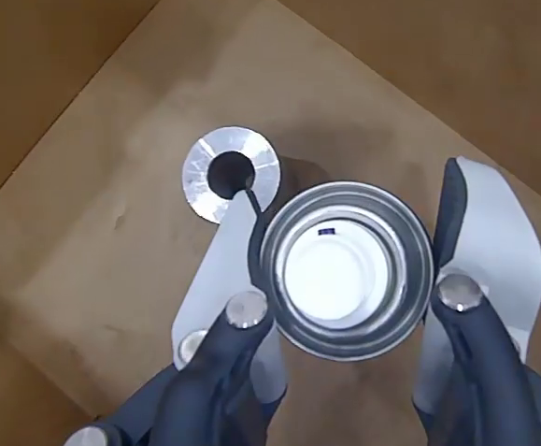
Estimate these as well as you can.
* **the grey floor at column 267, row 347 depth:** no grey floor in view
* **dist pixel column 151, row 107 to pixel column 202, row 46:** 4.0 cm
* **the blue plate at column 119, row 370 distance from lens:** not visible
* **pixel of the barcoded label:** no barcoded label in view
